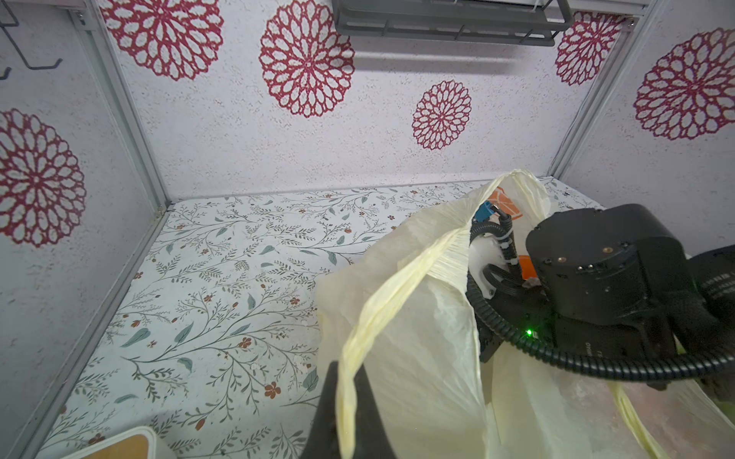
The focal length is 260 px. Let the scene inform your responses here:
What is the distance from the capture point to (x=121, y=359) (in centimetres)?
32.8

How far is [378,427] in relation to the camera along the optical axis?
65 millimetres

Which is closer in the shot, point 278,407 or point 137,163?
point 278,407

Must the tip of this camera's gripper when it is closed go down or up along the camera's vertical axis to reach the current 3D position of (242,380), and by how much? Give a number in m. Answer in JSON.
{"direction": "down", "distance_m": 0.127}

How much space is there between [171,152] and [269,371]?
0.523 metres

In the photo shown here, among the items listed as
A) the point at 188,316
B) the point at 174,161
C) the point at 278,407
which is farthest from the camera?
the point at 174,161

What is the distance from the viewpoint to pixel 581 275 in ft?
0.503

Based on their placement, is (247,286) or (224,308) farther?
(247,286)

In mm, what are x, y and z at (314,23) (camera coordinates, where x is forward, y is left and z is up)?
(515, 72, 383)

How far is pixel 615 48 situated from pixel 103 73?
1185mm

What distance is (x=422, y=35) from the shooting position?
51.7 cm

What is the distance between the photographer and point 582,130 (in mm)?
775

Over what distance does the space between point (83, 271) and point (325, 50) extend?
0.573 metres

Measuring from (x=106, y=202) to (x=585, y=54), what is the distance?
114.8 cm

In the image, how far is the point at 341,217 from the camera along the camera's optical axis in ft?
1.916

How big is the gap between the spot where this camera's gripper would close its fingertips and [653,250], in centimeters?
17.4

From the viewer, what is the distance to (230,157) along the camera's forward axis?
62.3 centimetres

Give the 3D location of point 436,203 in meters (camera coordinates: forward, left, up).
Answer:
(0.657, -0.222, 0.056)

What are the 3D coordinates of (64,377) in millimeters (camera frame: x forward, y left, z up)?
(328, 366, -182)

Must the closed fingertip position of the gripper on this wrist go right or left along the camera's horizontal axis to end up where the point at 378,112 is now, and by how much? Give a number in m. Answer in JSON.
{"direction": "right", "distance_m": 0.071}

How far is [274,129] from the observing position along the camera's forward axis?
0.610 m

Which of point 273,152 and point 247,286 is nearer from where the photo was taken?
point 247,286

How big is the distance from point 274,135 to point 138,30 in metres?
0.285

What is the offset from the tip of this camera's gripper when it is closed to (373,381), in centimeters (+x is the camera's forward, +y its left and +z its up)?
(4.8, -1.3, -3.0)

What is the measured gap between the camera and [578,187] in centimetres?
81.3

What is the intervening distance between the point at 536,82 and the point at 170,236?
0.956 m

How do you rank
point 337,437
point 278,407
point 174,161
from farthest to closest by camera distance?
1. point 174,161
2. point 278,407
3. point 337,437
